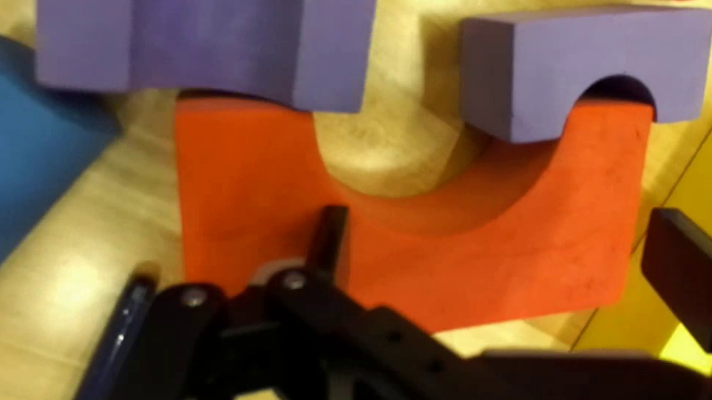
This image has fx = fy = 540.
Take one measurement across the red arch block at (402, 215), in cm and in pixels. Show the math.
Physical span ≈ 14.6 cm
Endpoints: (181, 215), (637, 217)
Apparent span = √((637 − 181)² + (217 − 215)²) = 456 px
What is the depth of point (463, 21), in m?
0.184
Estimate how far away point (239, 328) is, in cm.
10.6
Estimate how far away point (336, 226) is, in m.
0.137
